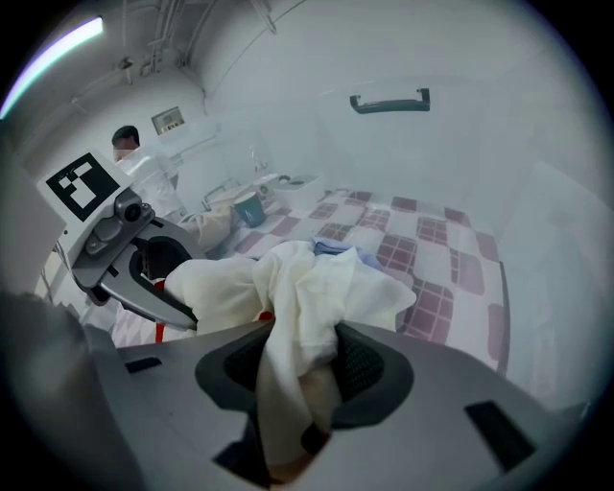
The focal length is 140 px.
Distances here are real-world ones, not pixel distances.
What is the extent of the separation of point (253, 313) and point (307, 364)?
0.054 m

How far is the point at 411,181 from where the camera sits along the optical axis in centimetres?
30.0

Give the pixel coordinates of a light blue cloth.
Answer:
[330,248]

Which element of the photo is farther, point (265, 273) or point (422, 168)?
point (422, 168)

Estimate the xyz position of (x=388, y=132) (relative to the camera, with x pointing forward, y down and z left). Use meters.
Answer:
(0.252, -0.265, -0.185)

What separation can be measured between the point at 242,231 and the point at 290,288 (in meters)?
0.401

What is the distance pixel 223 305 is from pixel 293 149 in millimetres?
523

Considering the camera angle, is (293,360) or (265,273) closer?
(293,360)

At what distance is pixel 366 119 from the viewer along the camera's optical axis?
0.257 m

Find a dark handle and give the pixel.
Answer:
(390, 106)

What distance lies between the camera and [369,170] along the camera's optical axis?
0.352 metres

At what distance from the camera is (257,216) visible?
413mm

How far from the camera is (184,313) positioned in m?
0.101

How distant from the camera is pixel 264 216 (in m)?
0.440

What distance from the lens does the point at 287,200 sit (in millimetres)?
439

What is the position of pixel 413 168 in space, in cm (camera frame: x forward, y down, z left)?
(27.4, -19.4, -25.4)

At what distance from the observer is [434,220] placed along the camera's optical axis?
26.1 centimetres

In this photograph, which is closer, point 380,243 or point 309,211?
point 380,243

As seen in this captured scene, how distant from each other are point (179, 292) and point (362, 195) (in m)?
0.461
